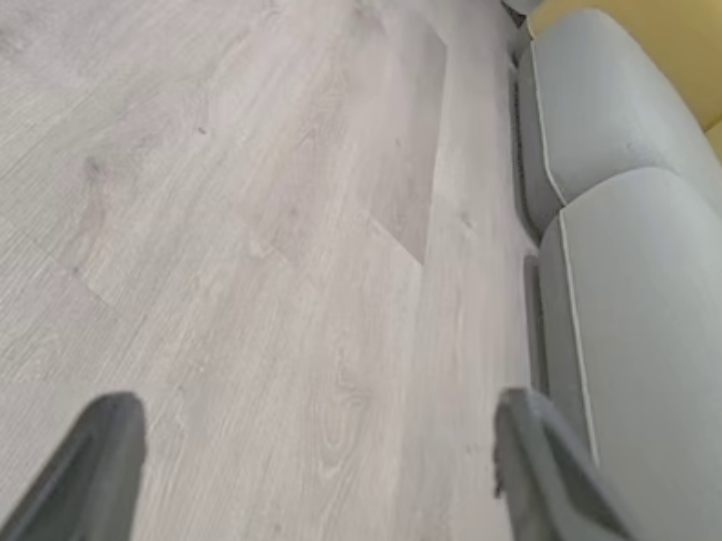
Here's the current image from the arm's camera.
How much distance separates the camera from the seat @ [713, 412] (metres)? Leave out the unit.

1.18

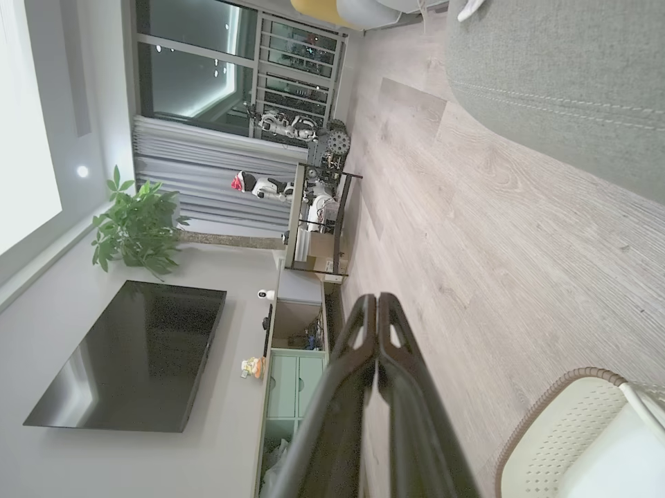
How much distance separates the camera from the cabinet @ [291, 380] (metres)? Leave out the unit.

1.88

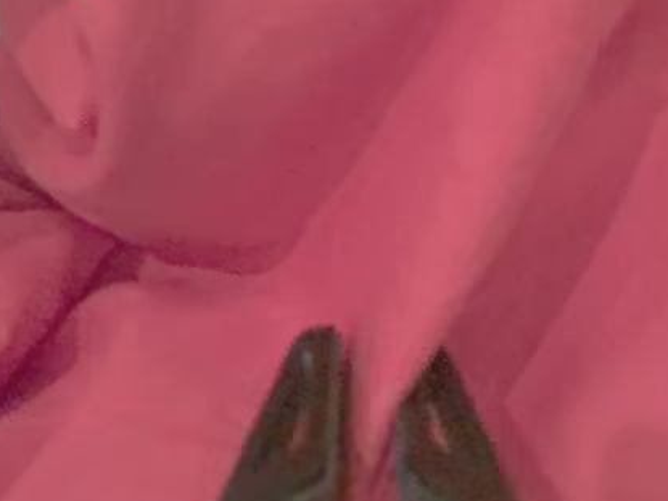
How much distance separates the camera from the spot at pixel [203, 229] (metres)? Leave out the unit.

0.13

